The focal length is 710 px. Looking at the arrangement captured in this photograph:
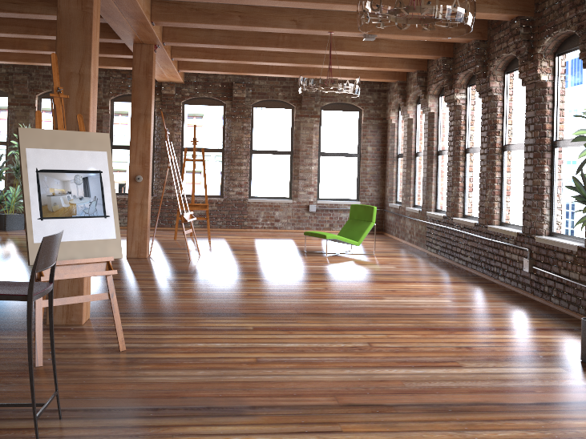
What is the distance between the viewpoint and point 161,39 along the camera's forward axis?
10087 millimetres

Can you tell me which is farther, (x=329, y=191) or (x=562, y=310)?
(x=329, y=191)

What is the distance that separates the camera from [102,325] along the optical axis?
602cm

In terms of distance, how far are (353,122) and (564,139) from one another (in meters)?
8.38

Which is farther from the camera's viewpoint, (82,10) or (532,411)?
(82,10)

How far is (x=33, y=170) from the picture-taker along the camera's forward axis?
496 centimetres

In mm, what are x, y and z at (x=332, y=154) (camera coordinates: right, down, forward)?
(864, -1435, 15512)

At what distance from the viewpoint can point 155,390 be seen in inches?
171

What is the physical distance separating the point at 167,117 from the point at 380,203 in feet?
16.2

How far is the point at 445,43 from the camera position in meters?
10.5

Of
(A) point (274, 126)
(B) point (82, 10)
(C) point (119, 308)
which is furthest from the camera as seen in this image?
(A) point (274, 126)

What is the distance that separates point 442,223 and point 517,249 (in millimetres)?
3003

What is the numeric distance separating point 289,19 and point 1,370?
18.8 feet

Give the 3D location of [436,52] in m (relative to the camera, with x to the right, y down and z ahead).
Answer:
(2.17, -2.53, 10.52)

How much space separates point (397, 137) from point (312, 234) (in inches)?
179

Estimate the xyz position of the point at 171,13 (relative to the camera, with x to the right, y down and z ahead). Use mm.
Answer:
(-1514, -2563, 8733)

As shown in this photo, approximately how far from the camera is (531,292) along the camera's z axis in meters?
7.83

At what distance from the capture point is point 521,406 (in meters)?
4.14

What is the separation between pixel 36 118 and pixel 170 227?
10179 mm

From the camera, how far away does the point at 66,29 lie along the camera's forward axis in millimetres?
5822

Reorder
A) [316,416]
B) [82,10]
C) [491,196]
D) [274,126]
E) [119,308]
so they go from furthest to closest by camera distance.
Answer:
1. [274,126]
2. [491,196]
3. [119,308]
4. [82,10]
5. [316,416]

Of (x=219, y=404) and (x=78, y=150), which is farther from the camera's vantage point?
(x=78, y=150)

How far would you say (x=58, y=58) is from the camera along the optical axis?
583cm
